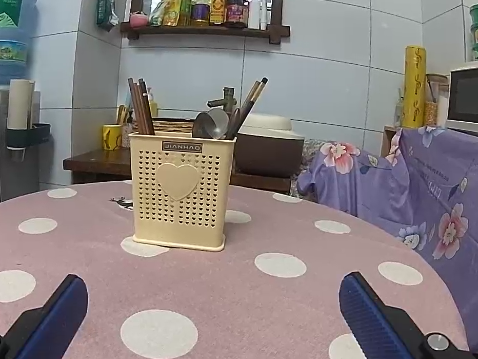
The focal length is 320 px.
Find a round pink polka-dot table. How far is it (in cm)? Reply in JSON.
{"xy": [213, 342], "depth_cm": 25.5}
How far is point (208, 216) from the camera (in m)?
0.430
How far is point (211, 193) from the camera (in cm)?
42.0
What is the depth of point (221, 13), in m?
1.229
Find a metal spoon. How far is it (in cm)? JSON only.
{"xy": [211, 124], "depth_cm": 44.7}
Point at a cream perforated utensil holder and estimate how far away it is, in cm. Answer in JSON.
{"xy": [181, 190], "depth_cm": 42.2}
